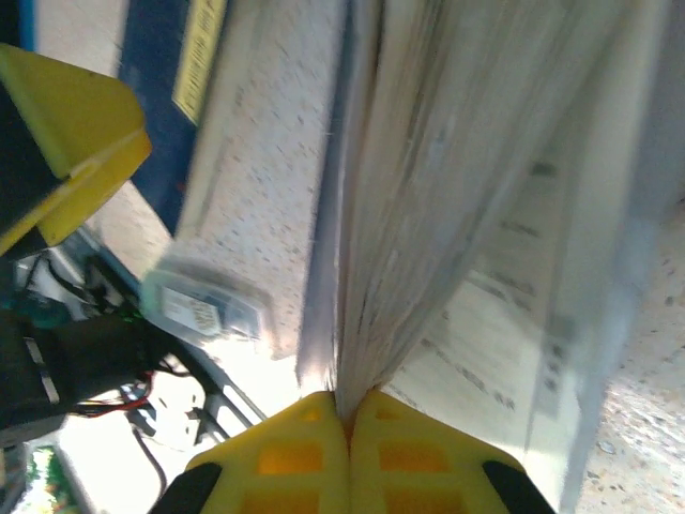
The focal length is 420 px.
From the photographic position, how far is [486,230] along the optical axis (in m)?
0.156

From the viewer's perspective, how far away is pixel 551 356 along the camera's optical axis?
6.19 inches

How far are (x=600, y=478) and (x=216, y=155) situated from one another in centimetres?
25.0

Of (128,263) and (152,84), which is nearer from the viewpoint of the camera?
(152,84)

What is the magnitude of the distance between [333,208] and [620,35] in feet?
0.427

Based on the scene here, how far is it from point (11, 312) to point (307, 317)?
210mm

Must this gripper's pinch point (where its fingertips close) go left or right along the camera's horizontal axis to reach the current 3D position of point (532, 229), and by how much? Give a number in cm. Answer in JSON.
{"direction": "right", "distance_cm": 6.8}

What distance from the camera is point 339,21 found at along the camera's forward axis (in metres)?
0.190

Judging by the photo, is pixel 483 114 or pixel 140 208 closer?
pixel 483 114

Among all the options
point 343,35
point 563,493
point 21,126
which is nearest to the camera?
point 21,126

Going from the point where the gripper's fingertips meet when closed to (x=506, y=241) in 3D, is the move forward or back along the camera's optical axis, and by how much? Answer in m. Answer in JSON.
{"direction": "forward", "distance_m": 0.066}

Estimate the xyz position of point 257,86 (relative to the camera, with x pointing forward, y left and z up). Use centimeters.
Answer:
(22.9, 4.8, 9.6)

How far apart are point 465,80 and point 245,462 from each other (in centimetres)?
12.7

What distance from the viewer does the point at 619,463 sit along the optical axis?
0.491 feet

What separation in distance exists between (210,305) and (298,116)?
0.416 ft

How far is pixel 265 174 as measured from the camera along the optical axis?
0.772 feet

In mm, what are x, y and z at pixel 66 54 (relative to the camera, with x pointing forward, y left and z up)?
(366, 245, 183)

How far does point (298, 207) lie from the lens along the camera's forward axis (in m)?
0.225

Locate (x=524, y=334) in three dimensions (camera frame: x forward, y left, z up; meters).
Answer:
(0.162, -0.070, -0.028)

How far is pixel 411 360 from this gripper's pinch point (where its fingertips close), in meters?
0.108

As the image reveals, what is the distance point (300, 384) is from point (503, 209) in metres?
0.156

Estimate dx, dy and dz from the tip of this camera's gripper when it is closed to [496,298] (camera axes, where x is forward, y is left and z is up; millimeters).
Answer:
(73, -59, 20)

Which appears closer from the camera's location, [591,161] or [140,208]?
[591,161]

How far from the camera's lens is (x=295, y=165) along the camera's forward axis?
22.1 centimetres

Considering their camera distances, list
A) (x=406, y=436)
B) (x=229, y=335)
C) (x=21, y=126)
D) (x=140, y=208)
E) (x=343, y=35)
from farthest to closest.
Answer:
(x=140, y=208) → (x=229, y=335) → (x=343, y=35) → (x=21, y=126) → (x=406, y=436)

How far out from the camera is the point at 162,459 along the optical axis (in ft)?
1.247

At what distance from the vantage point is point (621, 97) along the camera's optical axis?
13.1cm
